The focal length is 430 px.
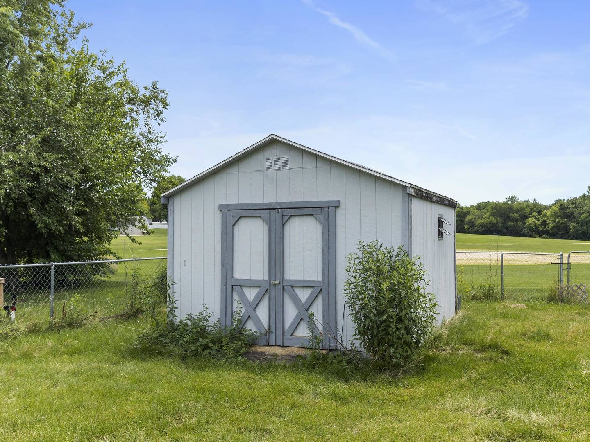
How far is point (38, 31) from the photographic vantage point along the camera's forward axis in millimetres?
16473

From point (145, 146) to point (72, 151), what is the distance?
6.88 meters

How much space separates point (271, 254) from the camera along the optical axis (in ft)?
21.7

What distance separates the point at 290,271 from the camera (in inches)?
257

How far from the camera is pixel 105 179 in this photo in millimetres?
13491

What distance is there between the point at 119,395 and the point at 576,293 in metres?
10.5

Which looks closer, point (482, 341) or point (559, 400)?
point (559, 400)

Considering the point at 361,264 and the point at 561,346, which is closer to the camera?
the point at 361,264

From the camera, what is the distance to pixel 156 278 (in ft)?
30.1

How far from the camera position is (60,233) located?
43.9 feet

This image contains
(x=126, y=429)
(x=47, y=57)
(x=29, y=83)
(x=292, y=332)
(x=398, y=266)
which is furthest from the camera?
(x=47, y=57)

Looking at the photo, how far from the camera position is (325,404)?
14.4 ft

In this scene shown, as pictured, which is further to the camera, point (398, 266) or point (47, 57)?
point (47, 57)

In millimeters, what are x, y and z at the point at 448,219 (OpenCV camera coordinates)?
(3089, -20, 8650)

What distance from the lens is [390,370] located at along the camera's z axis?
5303mm

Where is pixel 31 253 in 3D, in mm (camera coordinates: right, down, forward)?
(-8168, 1024, 13669)

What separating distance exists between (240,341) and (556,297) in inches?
335

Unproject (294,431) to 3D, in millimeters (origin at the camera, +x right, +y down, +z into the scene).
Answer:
(0, 1865, 3831)

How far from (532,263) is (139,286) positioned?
21.2 meters

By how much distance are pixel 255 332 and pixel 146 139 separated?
50.3ft

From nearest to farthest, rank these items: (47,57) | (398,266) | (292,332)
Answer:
(398,266) → (292,332) → (47,57)

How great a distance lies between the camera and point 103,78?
1748 centimetres

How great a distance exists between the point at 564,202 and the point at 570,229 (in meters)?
5.91
